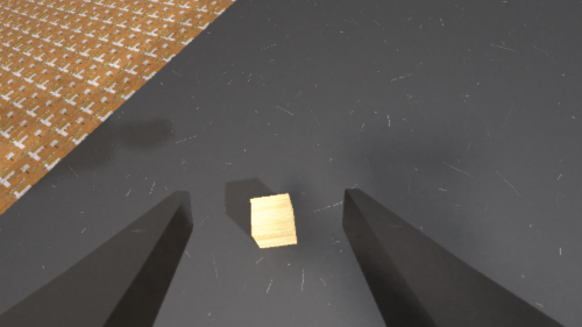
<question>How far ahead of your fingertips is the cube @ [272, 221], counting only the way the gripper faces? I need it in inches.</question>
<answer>4.9 in forward.</answer>
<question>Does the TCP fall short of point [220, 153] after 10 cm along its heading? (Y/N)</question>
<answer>Y.</answer>
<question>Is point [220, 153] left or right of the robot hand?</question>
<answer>left</answer>
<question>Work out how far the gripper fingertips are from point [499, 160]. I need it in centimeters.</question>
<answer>Roughly 29.0 cm.</answer>
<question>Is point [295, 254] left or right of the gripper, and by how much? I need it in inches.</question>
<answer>Looks like 1.0 in to the right.</answer>
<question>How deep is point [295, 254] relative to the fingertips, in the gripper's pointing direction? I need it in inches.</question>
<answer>5.1 in.</answer>
